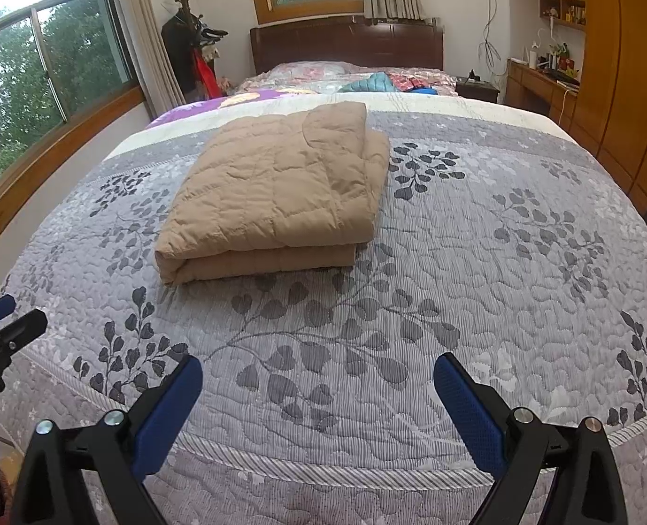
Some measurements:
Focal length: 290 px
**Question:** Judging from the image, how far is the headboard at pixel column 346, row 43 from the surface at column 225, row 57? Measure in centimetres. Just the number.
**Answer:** 122.3

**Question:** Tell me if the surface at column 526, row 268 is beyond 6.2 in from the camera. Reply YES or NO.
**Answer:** YES

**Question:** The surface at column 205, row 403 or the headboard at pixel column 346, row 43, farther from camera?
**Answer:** headboard at pixel column 346, row 43

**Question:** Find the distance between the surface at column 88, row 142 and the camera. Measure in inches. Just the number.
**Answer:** 47.7

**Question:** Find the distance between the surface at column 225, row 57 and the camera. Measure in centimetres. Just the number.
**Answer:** 228.1

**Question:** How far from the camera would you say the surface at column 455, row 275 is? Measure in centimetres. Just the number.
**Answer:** 25.5

